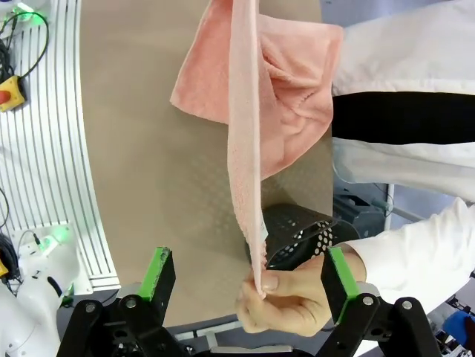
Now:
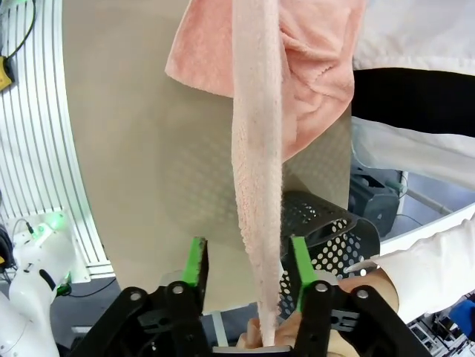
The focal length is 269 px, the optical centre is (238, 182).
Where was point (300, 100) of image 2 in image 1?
[286, 123]
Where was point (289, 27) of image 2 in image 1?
[276, 59]
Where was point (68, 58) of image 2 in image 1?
[84, 82]
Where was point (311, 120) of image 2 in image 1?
[296, 140]
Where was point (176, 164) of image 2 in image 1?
[178, 180]
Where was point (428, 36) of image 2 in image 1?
[395, 61]
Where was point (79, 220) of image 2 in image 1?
[84, 233]
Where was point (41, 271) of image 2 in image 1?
[49, 277]
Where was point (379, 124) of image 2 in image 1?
[355, 142]
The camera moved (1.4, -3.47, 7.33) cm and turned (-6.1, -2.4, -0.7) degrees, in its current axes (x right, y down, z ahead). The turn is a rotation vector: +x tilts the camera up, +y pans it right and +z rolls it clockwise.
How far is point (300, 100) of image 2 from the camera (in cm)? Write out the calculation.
Match in image 1: (286, 123)
Lens distortion: too large to triangulate
Depth ≈ 53.2 cm
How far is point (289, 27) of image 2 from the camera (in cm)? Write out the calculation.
Match in image 1: (276, 59)
Lens distortion: too large to triangulate
Depth ≈ 47.6 cm
